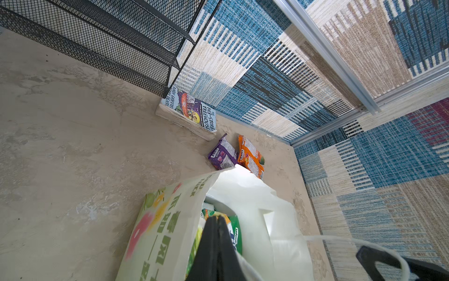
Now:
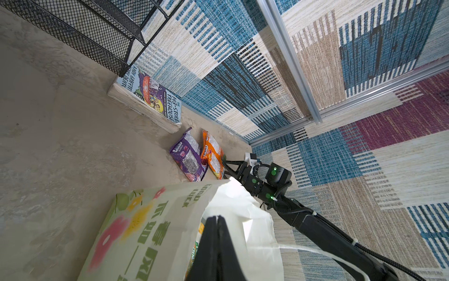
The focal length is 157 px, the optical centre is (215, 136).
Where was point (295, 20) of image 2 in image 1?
[324, 9]
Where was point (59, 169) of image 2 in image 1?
[126, 176]
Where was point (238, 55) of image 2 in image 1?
[265, 58]
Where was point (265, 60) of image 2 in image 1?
[296, 56]
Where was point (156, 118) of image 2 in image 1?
[194, 128]
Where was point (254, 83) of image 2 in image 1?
[286, 81]
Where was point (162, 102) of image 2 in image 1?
[198, 114]
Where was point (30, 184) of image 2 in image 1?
[110, 187]
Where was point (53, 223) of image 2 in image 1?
[125, 216]
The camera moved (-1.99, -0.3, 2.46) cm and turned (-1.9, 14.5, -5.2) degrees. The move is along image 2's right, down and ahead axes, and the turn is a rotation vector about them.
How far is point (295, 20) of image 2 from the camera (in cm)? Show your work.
Same point in image 1: (324, 9)
Lens distortion: small, but non-square pixels can throw off triangulation
Estimated depth ~ 41.9 cm
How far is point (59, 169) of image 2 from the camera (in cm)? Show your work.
Same point in image 1: (126, 176)
Lens distortion: small
With the camera's turn undone = (126, 176) rotated by (1.9, -14.5, 5.2) degrees = (60, 166)
Disparity in y = 166 - 169 = -3 px, too small to triangulate
Estimated depth ~ 27.1 cm
